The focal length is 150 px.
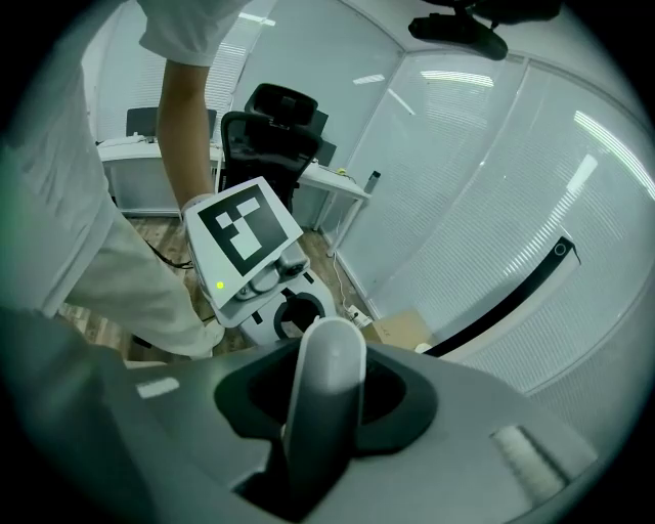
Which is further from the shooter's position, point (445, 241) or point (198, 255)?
point (445, 241)

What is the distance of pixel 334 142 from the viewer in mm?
1334

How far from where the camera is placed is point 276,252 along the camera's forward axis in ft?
0.410

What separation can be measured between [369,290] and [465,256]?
2.644 feet

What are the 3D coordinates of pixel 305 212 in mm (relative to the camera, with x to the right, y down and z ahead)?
(-268, -630, 1862)

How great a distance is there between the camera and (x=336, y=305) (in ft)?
4.099

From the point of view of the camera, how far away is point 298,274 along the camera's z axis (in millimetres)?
158

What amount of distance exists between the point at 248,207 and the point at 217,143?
126.5 cm

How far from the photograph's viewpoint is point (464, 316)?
2.354ft

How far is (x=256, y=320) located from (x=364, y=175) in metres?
1.597

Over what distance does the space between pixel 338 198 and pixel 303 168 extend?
971mm

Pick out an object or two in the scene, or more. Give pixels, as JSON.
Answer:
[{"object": "glass partition", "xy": [492, 204]}, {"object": "black office chair", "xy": [282, 119]}]

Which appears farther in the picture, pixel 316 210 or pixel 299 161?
pixel 316 210

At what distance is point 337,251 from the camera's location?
67.37 inches

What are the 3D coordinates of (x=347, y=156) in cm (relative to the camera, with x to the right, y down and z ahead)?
(22.2, -116.5, 148.5)

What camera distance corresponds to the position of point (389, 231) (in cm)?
118.0

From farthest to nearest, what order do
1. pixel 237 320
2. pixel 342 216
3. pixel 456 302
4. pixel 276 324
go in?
pixel 342 216 → pixel 456 302 → pixel 276 324 → pixel 237 320

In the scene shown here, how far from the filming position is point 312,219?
1974mm
